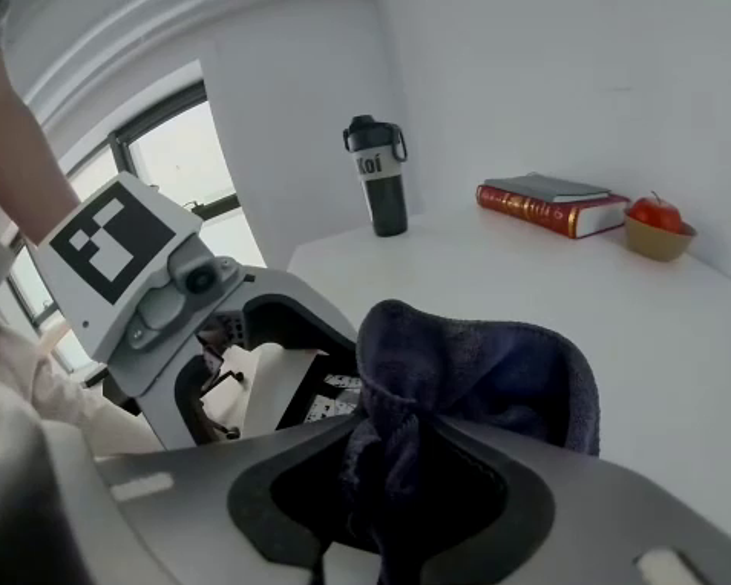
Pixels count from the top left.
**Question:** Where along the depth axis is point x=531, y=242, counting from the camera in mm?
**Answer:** Measured from the camera, point x=531, y=242 is 292 mm away.

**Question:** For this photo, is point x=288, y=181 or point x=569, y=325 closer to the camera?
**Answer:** Of the two, point x=288, y=181 and point x=569, y=325, the one nearest the camera is point x=569, y=325.

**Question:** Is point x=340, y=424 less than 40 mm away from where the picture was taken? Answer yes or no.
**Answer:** no

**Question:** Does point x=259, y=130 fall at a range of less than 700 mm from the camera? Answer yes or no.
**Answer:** no

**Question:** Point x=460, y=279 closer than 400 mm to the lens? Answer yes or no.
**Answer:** yes

